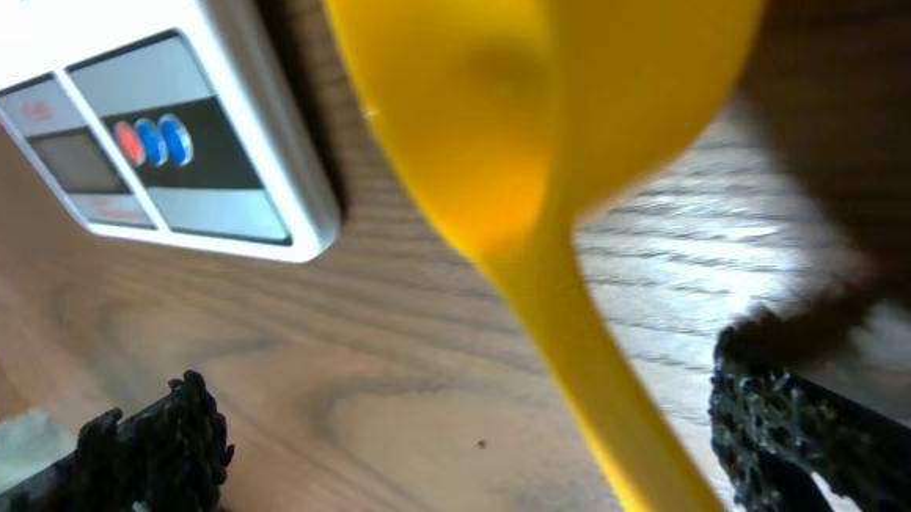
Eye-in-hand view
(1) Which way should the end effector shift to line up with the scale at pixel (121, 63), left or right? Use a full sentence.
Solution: To grasp the scale at pixel (121, 63), the jaws have to slide left.
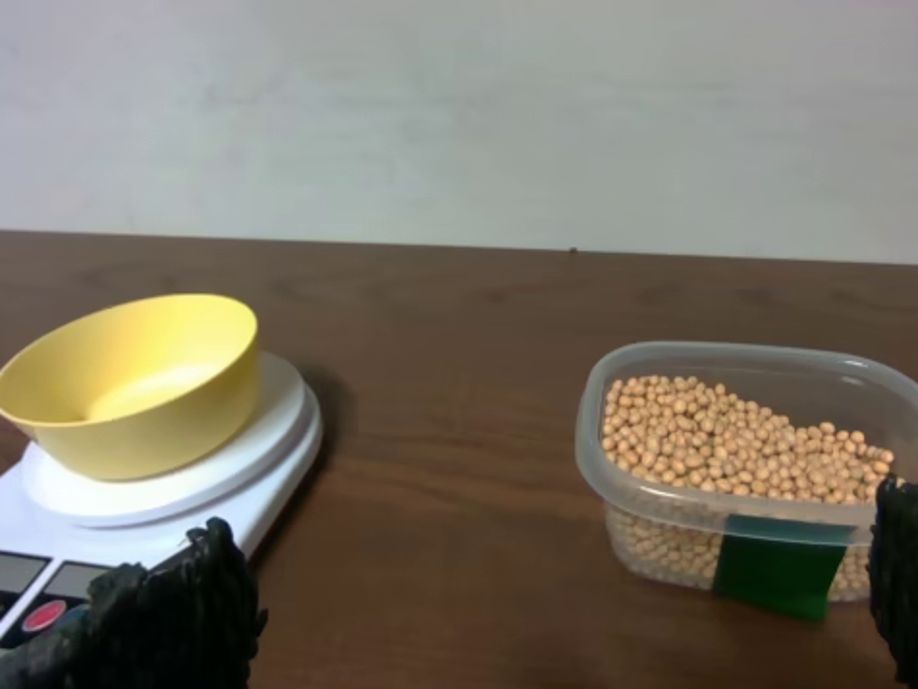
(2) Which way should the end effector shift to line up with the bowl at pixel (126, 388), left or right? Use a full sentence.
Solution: To grasp the bowl at pixel (126, 388), the jaws have to slide left.
